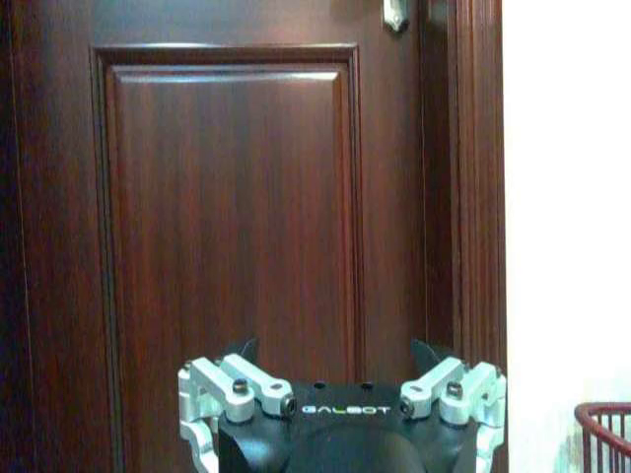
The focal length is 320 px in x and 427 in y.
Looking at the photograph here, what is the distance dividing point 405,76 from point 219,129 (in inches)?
13.79

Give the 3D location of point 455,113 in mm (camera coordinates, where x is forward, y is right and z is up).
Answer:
(505, 207, 149)

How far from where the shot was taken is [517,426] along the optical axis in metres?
0.527

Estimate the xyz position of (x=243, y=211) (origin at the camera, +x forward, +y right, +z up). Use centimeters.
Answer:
(57.9, -14.6, 3.9)

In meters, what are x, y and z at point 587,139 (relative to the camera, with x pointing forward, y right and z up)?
(0.527, 0.430, 0.124)

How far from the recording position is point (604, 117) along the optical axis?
1.738ft

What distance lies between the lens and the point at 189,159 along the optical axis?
56.3cm

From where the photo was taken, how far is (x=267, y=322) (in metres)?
0.592

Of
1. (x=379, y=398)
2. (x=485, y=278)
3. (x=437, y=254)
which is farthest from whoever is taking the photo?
(x=437, y=254)

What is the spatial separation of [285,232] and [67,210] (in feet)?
1.212

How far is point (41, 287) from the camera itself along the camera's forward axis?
0.533 meters

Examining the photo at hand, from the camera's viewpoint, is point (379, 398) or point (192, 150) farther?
point (192, 150)

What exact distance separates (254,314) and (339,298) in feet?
0.521

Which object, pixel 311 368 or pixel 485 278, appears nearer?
pixel 485 278

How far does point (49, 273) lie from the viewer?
21.05 inches

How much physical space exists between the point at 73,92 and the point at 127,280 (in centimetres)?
25.3

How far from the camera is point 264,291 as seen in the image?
1.934ft

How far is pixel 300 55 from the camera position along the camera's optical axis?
0.577 meters

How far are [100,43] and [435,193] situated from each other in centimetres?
60.3

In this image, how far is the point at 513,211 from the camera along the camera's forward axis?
0.515 meters

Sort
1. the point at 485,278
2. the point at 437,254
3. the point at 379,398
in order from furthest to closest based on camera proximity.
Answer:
the point at 437,254, the point at 485,278, the point at 379,398

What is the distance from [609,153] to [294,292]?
0.559 m

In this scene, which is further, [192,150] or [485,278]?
[192,150]
